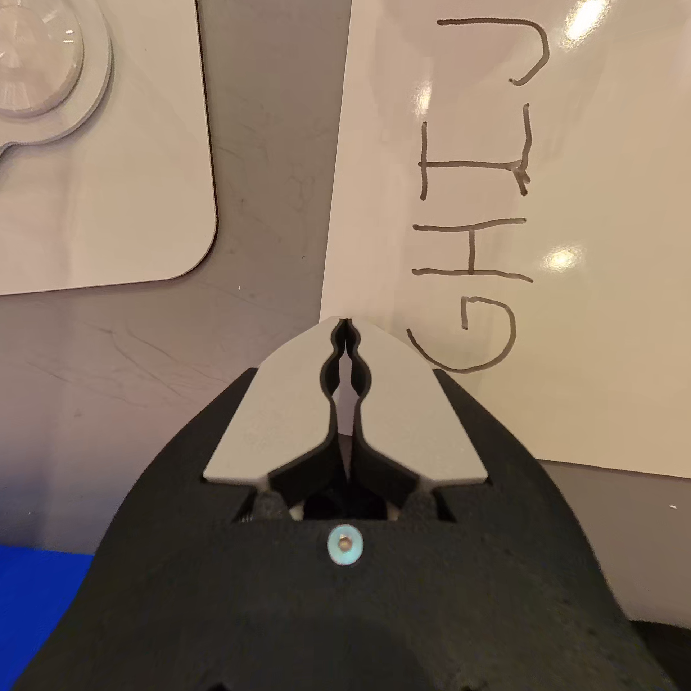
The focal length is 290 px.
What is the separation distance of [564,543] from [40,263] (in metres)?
0.235

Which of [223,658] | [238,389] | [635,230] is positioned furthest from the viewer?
[635,230]

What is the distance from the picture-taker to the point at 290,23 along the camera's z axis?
0.143m

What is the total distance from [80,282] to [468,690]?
20.5 cm

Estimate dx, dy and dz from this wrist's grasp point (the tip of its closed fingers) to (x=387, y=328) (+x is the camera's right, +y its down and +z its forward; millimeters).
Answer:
(20, 2, 4)

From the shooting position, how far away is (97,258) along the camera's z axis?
0.490ft

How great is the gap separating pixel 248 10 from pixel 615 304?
231mm

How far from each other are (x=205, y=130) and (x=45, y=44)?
0.081 metres

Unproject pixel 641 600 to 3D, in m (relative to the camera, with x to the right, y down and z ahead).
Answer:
(0.147, 0.127, 0.144)

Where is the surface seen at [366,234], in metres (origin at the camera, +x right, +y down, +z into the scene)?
(0.010, -0.056, 0.145)

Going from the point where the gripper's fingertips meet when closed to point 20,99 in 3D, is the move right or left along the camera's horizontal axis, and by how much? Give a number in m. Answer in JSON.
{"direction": "left", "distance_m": 0.156}

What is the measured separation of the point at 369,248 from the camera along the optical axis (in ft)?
0.478

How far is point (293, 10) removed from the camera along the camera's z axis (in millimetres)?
143

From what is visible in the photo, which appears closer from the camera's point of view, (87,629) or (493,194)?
(87,629)

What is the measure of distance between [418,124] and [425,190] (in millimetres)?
32

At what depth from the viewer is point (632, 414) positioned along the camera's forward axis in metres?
0.141

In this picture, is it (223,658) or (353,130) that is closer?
(223,658)

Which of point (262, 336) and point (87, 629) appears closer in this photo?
point (87, 629)

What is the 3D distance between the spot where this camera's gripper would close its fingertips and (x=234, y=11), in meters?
0.165

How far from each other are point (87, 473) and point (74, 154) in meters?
0.166

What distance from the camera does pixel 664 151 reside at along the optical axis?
0.136 metres

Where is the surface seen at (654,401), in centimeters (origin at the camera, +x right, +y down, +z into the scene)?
(15.0, 2.7, 14.0)

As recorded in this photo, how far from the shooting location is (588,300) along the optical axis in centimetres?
14.1

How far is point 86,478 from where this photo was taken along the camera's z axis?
15.7cm

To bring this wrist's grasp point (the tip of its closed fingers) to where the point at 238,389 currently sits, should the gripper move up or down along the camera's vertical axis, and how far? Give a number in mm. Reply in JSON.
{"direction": "down", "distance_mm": 24}

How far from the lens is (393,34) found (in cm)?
14.1

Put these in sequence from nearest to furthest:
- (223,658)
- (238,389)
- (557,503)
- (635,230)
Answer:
(223,658), (557,503), (238,389), (635,230)
